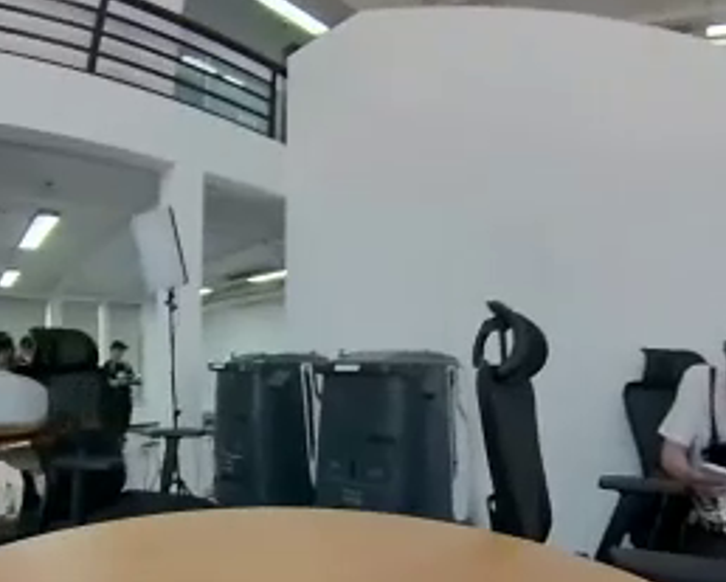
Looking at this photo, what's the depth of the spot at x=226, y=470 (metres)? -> 2.34
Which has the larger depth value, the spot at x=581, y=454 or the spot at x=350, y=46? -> spot at x=350, y=46
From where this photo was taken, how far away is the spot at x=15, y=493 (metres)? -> 1.99
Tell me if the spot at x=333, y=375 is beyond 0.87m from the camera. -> Yes
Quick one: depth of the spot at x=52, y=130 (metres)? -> 2.22
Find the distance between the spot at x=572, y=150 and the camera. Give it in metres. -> 2.29
